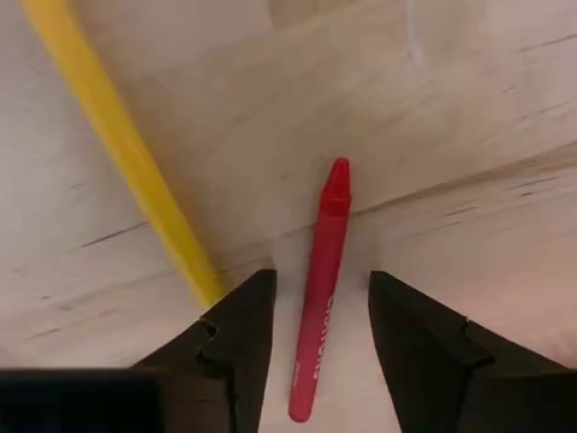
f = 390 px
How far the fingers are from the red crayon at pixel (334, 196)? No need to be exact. Roughly 1 inch.
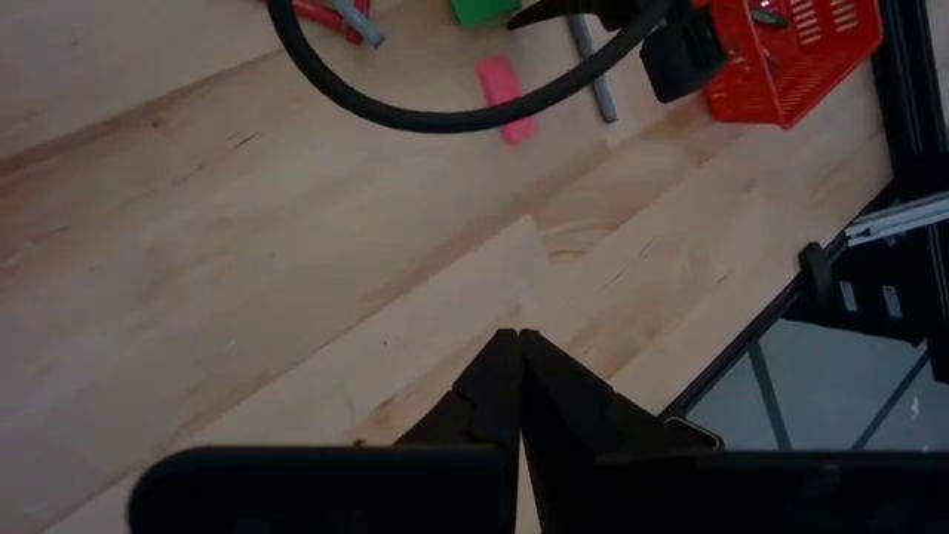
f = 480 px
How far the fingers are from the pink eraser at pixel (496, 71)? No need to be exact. Roughly 9 inches.
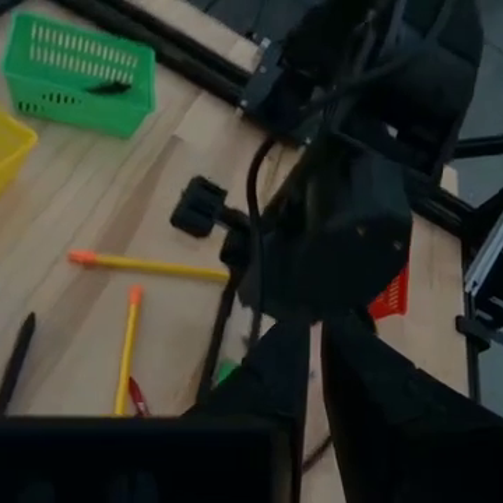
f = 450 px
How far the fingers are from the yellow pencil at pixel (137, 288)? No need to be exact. Roughly 14 inches.
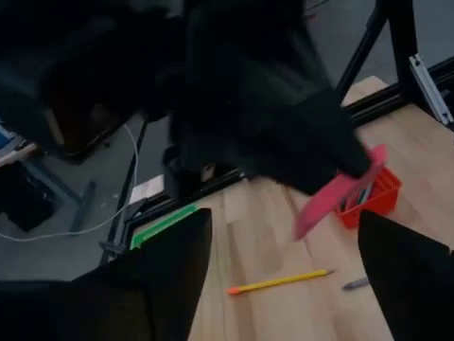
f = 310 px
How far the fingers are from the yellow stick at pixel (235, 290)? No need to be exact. Roughly 17 inches.
